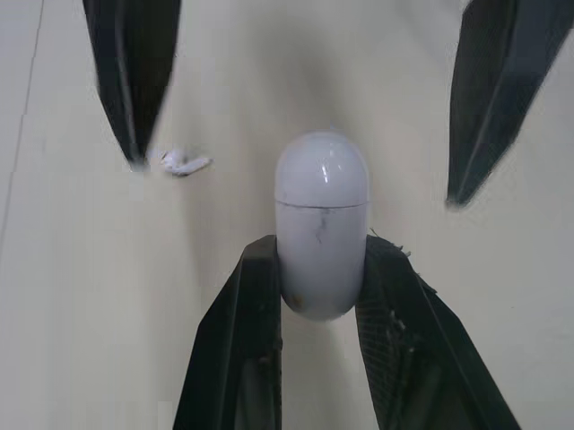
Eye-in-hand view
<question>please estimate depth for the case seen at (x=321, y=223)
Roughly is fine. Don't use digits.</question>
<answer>Seven centimetres.</answer>
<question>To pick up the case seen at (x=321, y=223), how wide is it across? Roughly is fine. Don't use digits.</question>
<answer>Two centimetres.</answer>
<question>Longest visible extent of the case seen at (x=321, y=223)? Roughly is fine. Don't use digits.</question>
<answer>Four centimetres.</answer>
